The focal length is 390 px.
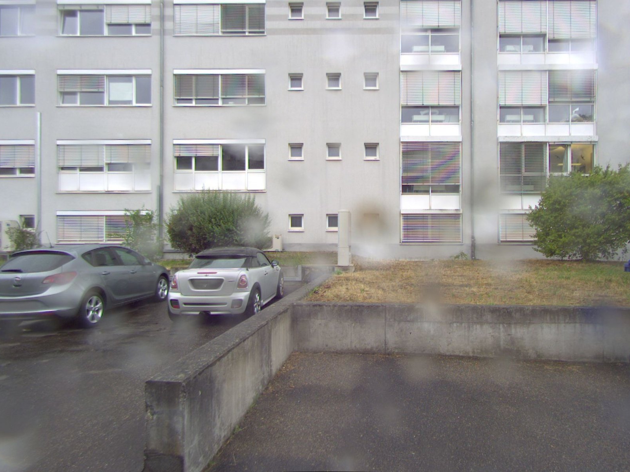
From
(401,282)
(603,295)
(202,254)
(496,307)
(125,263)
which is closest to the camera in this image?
(496,307)

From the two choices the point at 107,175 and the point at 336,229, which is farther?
the point at 107,175

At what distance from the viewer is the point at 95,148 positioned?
58.5 feet

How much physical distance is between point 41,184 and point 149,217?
16.6ft

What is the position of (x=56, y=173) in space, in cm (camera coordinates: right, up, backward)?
(-1161, 269, -1794)

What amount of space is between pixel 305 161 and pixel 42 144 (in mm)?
11782

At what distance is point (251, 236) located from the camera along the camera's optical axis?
509 inches

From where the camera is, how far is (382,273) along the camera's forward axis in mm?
9479

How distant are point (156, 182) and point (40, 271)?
1150cm

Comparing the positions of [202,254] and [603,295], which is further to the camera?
[202,254]

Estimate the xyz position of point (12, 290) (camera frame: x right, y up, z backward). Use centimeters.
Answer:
(-505, -87, -665)

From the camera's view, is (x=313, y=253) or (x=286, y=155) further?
(x=286, y=155)

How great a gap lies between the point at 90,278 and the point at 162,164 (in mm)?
11343

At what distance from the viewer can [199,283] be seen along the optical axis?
23.6 ft

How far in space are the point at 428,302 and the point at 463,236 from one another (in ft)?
42.4

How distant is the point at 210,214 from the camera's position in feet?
41.4

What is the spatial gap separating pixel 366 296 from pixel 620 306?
3287mm

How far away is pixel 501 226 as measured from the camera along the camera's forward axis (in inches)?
668

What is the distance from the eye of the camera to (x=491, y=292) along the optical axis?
6.29m

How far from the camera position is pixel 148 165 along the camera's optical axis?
694 inches

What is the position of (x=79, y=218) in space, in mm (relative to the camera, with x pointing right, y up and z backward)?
(-10556, 739, -17824)

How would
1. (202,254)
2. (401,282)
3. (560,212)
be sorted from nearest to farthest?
(202,254)
(401,282)
(560,212)

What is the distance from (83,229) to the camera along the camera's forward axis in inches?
703
